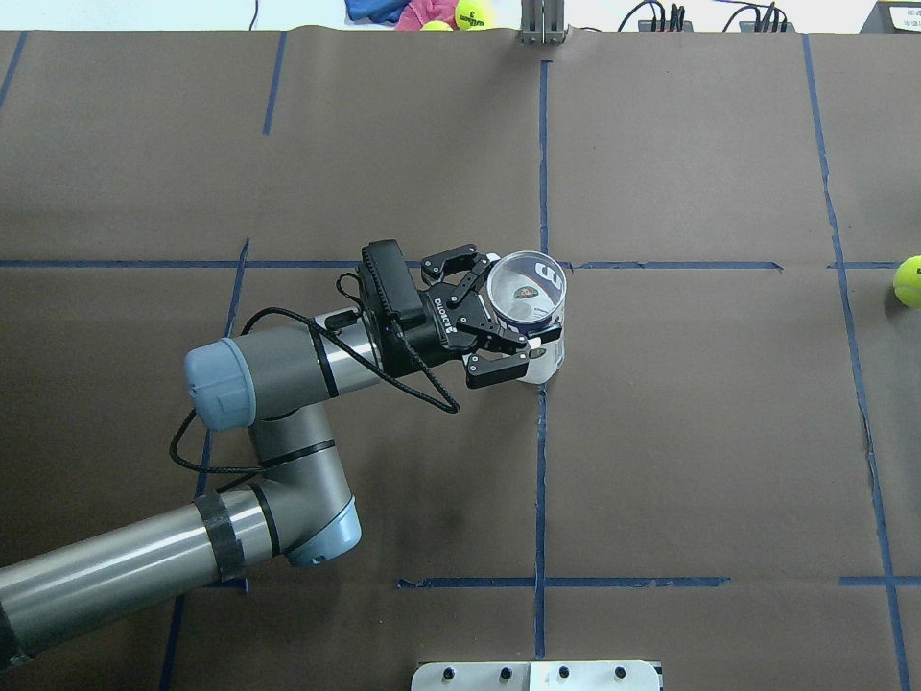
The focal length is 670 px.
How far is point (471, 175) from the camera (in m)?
0.94
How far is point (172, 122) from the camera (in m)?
0.97
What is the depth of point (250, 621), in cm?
73.9
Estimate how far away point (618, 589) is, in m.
0.76
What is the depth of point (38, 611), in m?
0.52
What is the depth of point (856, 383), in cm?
84.3
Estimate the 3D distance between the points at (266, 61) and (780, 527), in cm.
98.0
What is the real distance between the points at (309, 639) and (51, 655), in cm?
27.4
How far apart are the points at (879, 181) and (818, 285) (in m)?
0.19
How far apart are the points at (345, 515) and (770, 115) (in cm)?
79.6
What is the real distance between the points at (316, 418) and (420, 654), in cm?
28.5
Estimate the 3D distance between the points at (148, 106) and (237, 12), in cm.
32.2
